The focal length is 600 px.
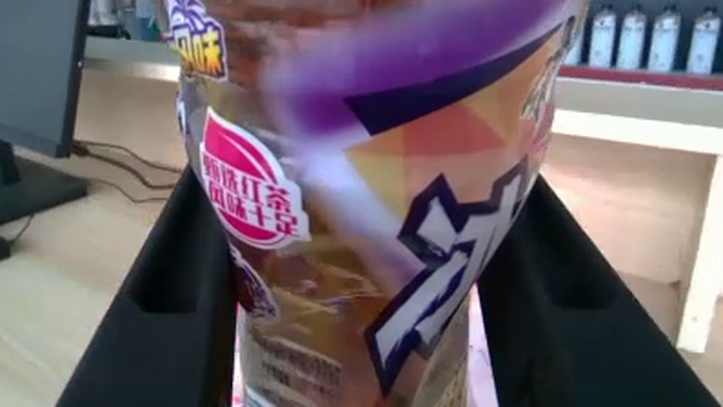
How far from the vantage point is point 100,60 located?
70.3 centimetres

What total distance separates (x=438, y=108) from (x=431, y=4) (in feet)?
0.04

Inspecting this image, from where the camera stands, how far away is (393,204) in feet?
0.23

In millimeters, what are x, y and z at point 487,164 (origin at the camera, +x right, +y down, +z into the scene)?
(15, -5, 71)

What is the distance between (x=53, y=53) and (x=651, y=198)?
59.7 cm

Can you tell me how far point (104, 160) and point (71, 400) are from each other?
877mm

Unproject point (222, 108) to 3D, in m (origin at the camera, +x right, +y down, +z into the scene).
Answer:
(-0.016, -0.011, 0.067)

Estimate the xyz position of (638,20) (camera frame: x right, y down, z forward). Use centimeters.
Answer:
(86.5, -57.7, 190.0)

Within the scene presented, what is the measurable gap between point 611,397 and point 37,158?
95.4cm

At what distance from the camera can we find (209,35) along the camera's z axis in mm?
62

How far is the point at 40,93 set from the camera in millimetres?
589

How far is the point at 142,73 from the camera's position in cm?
68.0

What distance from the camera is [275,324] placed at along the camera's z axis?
3.59 inches

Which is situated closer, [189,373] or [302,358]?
[189,373]

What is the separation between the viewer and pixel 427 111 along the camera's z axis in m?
0.06

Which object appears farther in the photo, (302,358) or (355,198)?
(302,358)

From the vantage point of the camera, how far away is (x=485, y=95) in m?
0.06

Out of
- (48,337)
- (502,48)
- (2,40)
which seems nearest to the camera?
(502,48)

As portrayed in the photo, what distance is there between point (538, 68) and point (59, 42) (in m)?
0.62

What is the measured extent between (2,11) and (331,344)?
72.4 centimetres

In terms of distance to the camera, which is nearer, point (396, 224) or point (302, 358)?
point (396, 224)

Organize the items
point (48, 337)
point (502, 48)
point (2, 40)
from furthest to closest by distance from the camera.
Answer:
point (2, 40) > point (48, 337) > point (502, 48)

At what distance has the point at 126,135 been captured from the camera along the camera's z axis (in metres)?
0.88
